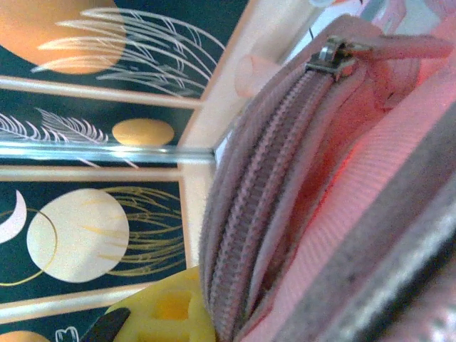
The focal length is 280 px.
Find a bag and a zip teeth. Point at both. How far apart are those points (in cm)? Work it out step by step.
Bag: at (287, 241), depth ≈ 7.2 cm
Zip teeth: at (252, 206), depth ≈ 7.1 cm
Gap across the image ≈ 1.3 cm
Depth gap = 7.2 − 7.1 = 0.1 cm
Distance = √(gap across the image² + depth gap²) = √(1.3² + 0.1²) = 1.3 cm
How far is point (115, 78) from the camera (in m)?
0.618
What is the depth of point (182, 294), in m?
0.071
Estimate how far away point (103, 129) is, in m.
0.789
